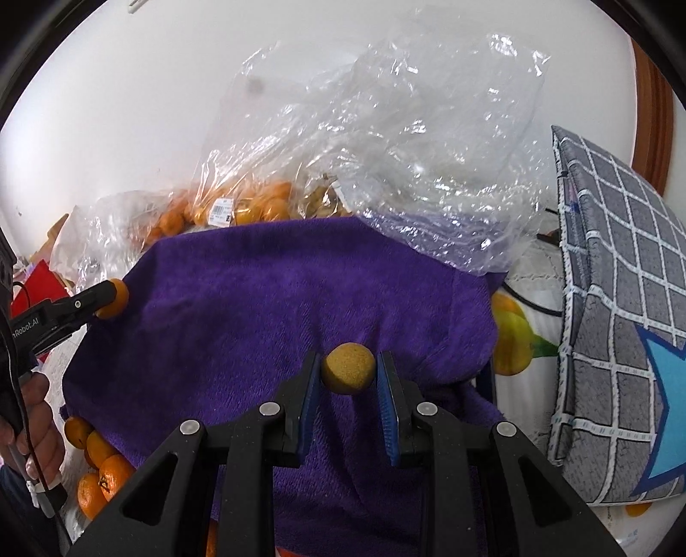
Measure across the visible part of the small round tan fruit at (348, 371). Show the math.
Real size ≈ 2.4 cm
Opposite edges: (348, 342), (348, 394)
Size in the image = 394 - 342 = 52 px
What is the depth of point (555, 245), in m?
0.184
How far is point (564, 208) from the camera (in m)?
0.158
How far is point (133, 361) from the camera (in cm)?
17.2
